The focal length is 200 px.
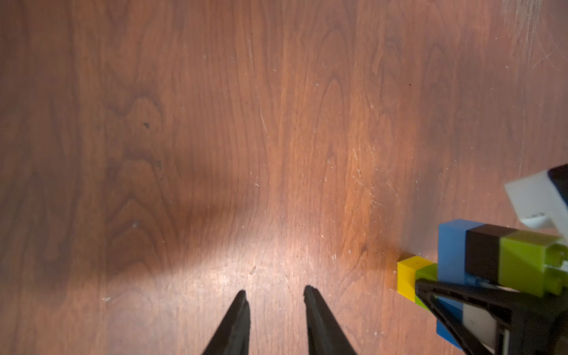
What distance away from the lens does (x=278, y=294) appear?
0.155 meters

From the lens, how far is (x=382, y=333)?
205 millimetres

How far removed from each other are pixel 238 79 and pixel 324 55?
2.89 inches

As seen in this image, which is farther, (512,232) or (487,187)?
(487,187)

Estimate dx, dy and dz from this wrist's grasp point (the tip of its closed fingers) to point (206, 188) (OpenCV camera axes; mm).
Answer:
(-49, -45, 34)

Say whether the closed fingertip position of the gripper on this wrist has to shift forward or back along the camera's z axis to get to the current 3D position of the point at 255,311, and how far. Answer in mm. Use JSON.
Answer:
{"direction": "forward", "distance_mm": 53}

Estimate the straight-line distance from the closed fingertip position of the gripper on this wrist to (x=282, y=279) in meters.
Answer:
0.065

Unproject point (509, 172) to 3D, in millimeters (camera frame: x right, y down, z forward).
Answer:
(319, -8, 276)

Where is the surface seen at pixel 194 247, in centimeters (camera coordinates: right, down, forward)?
(-5.7, 4.2, 12.9)

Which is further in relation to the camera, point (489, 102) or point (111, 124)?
point (489, 102)

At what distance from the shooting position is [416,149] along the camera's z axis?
20.4 centimetres

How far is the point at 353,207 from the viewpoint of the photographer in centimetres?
17.8

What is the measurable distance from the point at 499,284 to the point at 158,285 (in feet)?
0.773

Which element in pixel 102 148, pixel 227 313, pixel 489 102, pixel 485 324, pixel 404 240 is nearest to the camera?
pixel 227 313

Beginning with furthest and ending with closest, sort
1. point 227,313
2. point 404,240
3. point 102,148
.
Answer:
point 404,240 > point 102,148 > point 227,313

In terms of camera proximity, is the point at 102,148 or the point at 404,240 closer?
the point at 102,148

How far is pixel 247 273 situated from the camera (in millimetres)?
144

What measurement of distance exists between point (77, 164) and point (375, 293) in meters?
0.248

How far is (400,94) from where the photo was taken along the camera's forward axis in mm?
191

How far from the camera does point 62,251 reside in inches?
4.12

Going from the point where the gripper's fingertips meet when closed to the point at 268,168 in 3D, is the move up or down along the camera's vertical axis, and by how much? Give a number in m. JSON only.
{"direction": "up", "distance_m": 0.057}

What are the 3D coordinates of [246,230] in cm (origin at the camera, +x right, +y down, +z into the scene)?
(-2.5, 3.4, 14.2)

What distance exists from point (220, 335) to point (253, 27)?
0.160 metres

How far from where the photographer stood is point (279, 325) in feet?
0.516

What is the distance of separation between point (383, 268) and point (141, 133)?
0.227 metres

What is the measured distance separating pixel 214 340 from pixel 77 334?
0.106m

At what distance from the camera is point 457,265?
165 mm
